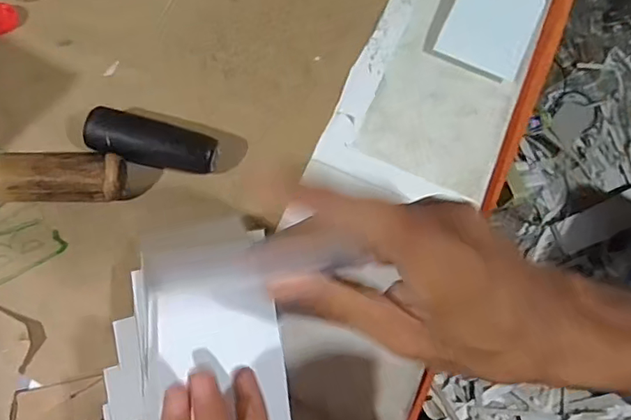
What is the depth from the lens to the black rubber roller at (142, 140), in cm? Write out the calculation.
Edges: (83, 125), (216, 159)
True size across the line of sight ≈ 11.2 cm
Size in the image = sqrt((216 - 83)^2 + (159 - 125)^2) = 137 px
Focal length ≈ 530 px
Depth = focal length * true size / size in the image = 530 * 11.2 / 137 = 43.3 cm
